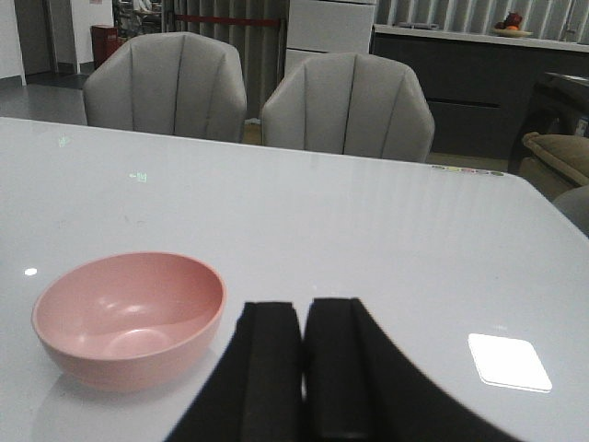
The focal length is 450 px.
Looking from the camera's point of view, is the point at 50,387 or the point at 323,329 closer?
the point at 323,329

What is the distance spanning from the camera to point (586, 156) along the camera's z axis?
136.4 cm

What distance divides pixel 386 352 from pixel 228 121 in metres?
1.28

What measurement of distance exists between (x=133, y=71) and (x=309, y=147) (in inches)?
22.91

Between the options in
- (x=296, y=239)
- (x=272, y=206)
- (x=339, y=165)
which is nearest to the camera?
(x=296, y=239)

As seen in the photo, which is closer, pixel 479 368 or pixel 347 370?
pixel 347 370

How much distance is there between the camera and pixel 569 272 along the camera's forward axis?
0.56m

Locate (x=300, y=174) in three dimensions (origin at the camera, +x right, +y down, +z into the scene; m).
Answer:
(0.015, -0.063, 0.796)

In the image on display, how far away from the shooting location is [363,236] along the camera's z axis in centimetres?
59.7

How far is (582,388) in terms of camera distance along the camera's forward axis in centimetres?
37.8

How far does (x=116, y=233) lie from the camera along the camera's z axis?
54.9cm

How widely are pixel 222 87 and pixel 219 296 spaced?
107.5 centimetres

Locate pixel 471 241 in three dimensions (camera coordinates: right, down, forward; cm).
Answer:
(24.1, 4.2, 61.0)

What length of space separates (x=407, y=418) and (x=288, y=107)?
4.126 ft

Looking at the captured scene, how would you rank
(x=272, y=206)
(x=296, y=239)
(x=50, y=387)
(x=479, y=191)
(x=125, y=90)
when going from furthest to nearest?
(x=125, y=90) → (x=479, y=191) → (x=272, y=206) → (x=296, y=239) → (x=50, y=387)

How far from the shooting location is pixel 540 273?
548 millimetres

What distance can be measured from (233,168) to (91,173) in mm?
227

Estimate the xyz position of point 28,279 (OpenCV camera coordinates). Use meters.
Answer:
(-0.257, 0.068, 0.447)

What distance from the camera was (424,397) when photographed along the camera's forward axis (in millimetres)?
75

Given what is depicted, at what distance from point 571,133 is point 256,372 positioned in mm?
1936

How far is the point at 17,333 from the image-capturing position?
0.38 metres

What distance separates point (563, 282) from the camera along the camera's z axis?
53.5 centimetres

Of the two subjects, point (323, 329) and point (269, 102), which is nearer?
point (323, 329)
